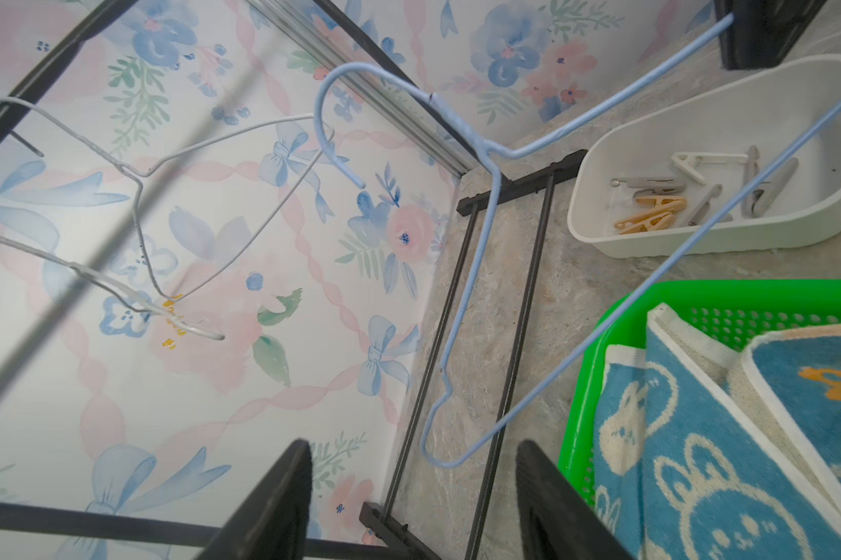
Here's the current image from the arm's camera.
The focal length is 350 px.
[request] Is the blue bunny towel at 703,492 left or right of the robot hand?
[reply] right
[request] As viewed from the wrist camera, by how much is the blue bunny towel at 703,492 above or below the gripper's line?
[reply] down by 9.9 centimetres
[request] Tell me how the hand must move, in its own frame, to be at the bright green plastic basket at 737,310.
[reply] right by 23.2 centimetres; down by 5.9 centimetres; forward by 14.7 centimetres
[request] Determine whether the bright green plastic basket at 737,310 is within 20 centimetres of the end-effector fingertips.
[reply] no
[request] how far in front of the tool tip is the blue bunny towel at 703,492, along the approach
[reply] around 4.8 centimetres
